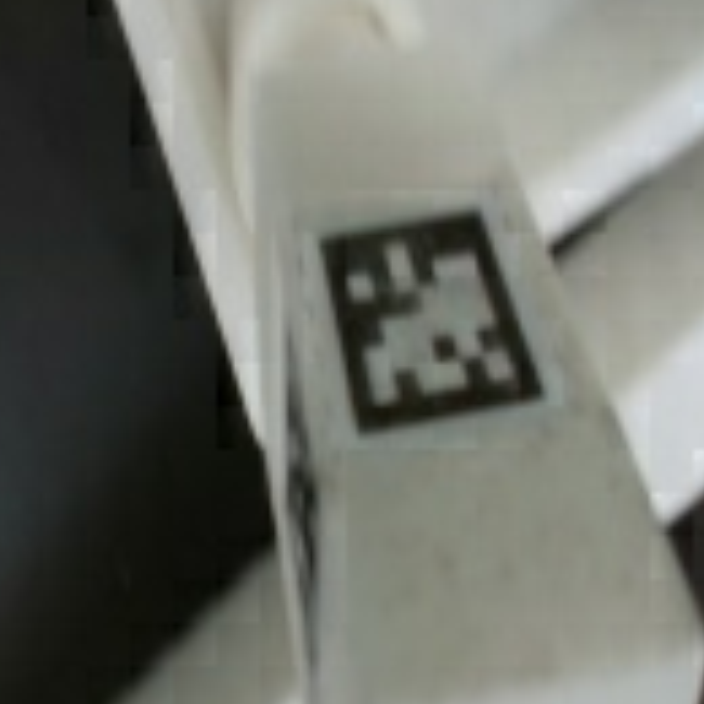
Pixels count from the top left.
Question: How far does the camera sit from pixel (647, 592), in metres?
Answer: 0.079 metres

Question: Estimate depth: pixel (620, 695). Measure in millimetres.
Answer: 76 millimetres

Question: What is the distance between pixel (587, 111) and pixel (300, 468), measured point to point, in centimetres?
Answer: 7.6 centimetres

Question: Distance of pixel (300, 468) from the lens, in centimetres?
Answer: 9.6 centimetres

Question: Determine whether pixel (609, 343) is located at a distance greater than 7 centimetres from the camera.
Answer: yes

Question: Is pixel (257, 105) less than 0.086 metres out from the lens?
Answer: no

